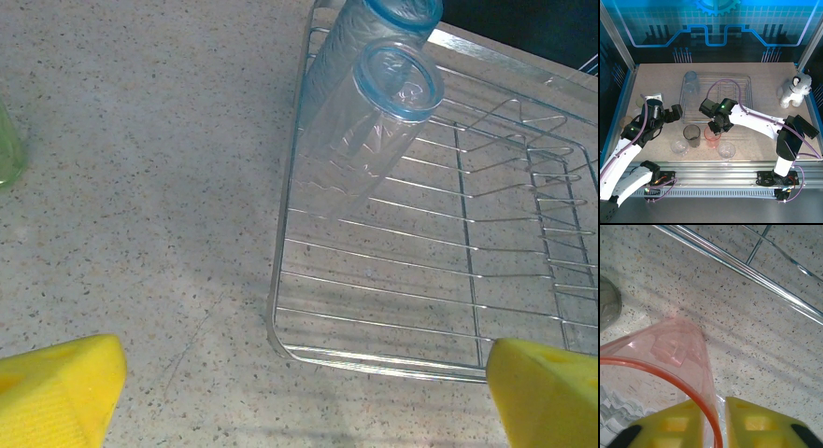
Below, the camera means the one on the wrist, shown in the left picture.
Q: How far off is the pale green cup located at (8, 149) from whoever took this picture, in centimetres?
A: Maybe 25.5 centimetres.
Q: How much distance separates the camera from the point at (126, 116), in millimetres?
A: About 340 millimetres.
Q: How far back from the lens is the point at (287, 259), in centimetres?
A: About 33.3 centimetres from the camera.
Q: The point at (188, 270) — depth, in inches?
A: 11.9 inches or so.
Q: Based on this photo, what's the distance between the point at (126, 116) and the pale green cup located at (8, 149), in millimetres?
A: Around 107 millimetres.
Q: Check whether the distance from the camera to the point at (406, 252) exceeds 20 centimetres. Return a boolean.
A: true
